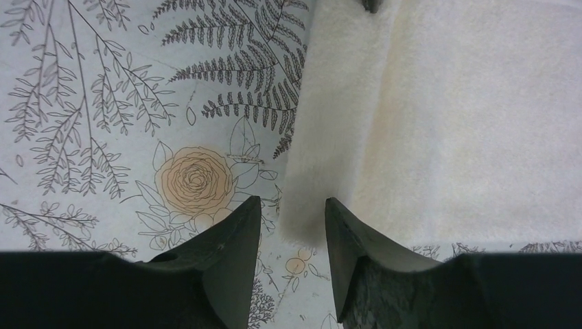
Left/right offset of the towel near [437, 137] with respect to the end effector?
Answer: 8.4 cm right
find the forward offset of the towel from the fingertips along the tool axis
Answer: 4.2 cm
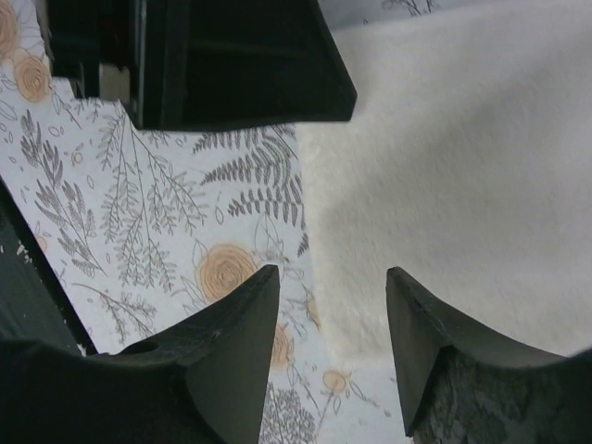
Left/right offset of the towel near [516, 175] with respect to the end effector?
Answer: 7.8 cm right
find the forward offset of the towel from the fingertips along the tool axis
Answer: 4.3 cm
